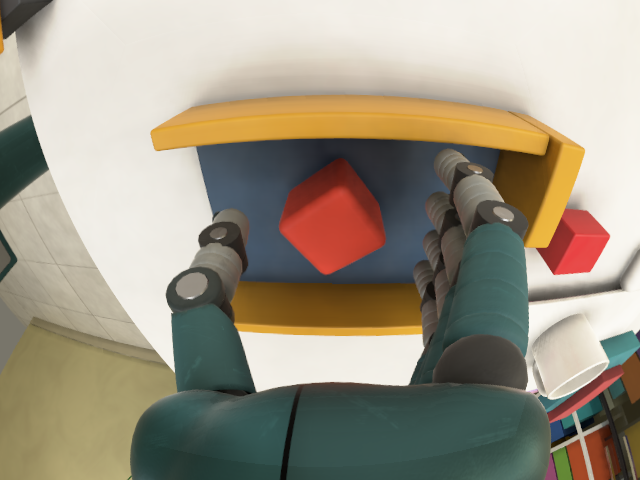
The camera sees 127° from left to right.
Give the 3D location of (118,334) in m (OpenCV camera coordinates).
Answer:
(-1.679, 0.788, 1.912)

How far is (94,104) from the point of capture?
14.9cm

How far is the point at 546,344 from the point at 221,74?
40.1cm

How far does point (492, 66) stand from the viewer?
0.424ft

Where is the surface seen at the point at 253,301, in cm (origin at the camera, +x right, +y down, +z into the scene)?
(-5.3, 4.9, 22.4)

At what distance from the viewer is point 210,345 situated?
7.9 cm

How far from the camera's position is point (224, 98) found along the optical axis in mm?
153

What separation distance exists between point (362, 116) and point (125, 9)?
16.9cm

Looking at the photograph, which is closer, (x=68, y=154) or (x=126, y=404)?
(x=68, y=154)

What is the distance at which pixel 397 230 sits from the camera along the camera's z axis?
0.662ft

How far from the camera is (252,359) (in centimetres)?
34.2

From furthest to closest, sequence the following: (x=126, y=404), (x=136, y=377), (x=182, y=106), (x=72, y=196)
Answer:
(x=136, y=377) → (x=126, y=404) → (x=72, y=196) → (x=182, y=106)

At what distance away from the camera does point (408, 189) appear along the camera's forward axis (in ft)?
0.594

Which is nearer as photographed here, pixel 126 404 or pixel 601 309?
pixel 601 309

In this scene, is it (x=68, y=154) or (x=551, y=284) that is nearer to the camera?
(x=68, y=154)

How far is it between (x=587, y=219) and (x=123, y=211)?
38.6 cm

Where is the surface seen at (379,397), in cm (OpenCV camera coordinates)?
(0.8, 2.2, 3.5)

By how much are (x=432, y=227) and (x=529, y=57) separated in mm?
139

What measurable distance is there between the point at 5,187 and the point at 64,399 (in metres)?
2.371

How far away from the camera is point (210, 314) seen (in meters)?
0.089

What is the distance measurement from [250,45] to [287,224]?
4.13 inches

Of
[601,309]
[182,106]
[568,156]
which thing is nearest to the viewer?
[568,156]

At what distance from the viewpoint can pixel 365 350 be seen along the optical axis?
12.33 inches
